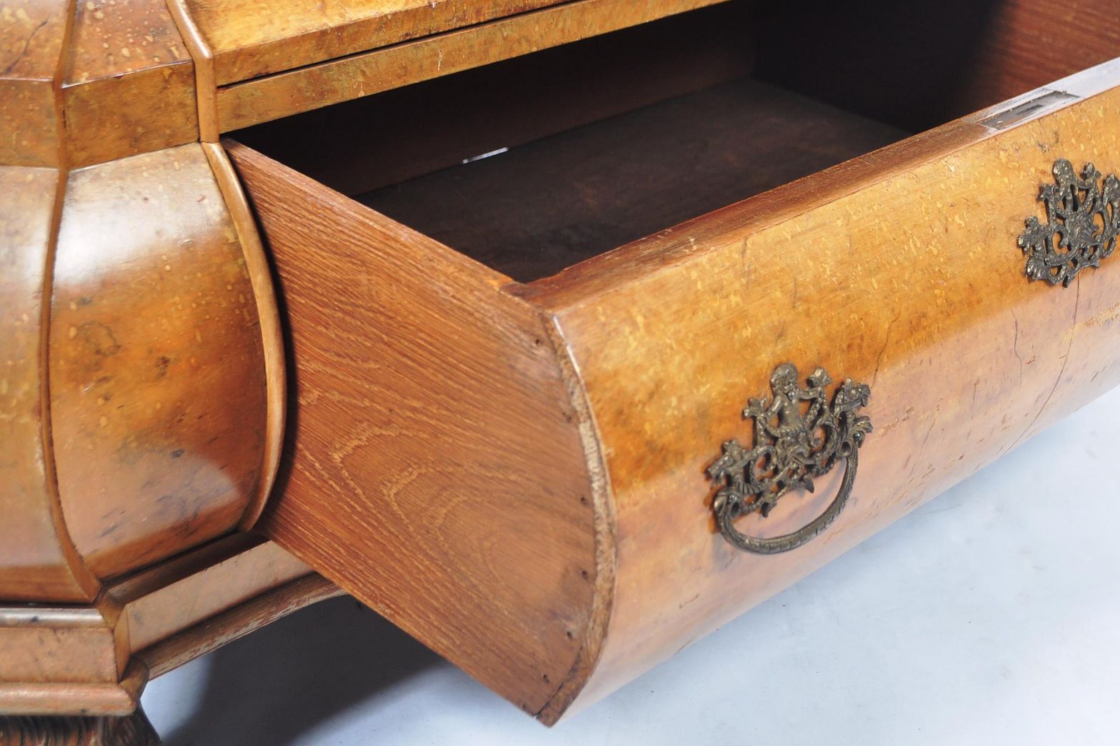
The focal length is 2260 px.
1. Depth of the drawer side panel located at (431, 439) from the viewer?
around 1.34 meters
2. Estimate how far from the lens the drawer front panel located at (928, 303) is.
around 1.41 meters
